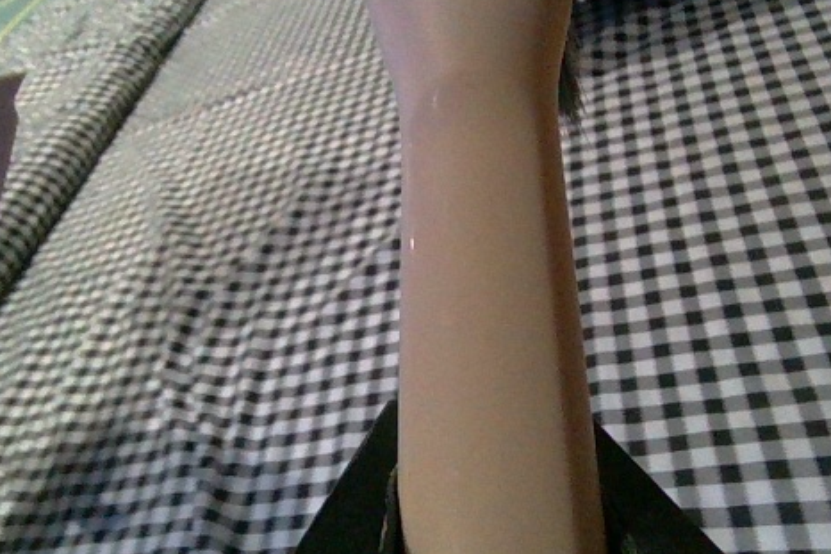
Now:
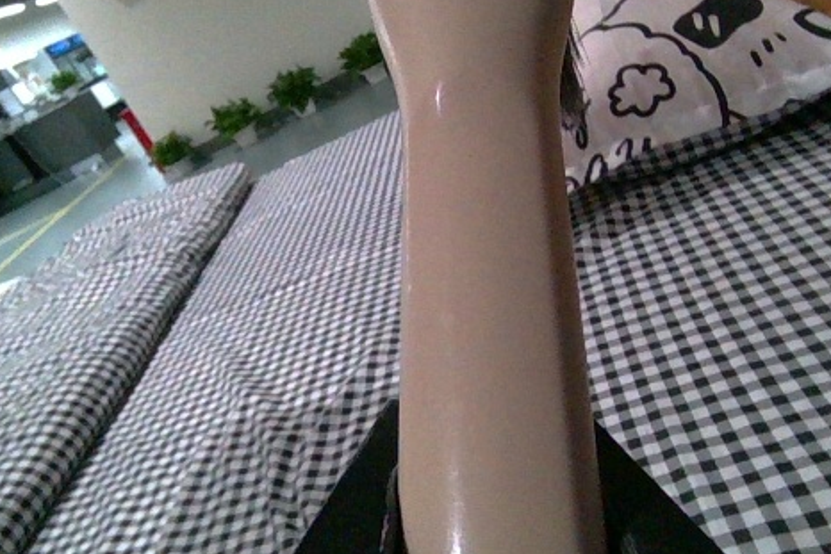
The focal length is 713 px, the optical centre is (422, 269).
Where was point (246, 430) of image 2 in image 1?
[160, 276]
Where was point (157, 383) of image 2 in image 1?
[92, 202]
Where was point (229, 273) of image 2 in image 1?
[184, 73]
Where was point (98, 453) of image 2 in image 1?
[25, 278]
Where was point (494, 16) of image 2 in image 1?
moved
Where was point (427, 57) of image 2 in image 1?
moved
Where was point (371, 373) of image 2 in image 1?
[297, 223]
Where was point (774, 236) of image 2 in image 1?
[794, 100]
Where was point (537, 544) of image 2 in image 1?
moved
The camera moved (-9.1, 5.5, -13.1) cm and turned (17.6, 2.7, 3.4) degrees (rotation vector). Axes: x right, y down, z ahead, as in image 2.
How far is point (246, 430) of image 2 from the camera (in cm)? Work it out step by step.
Match in image 1: (160, 276)
Lens distortion: small
Without the rotation = (160, 276) rotated by (-17.6, -2.7, -3.4) degrees = (113, 524)
Disparity in x = 113 - 246 = -133 px
Pixels from centre = 113 - 422 = -309 px
Depth = (focal length * move right - pixels from centre * move ahead) / disparity = (713 * (-9.1) - (-309) * (-13.1)) / (-133) = (-6488.3 - 4047.9) / (-133) = -10536.2 / (-133) = 79.2 cm
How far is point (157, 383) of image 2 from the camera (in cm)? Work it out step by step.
Match in image 1: (92, 202)
Lens distortion: small
Without the rotation = (92, 202) rotated by (-17.6, -2.7, -3.4) degrees = (45, 447)
Disparity in x = 45 - 157 = -112 px
Pixels from centre = 45 - 422 = -377 px
Depth = (focal length * move right - pixels from centre * move ahead) / disparity = (713 * (-9.1) - (-377) * (-13.1)) / (-112) = (-6488.3 - 4938.7) / (-112) = -11427 / (-112) = 102.0 cm
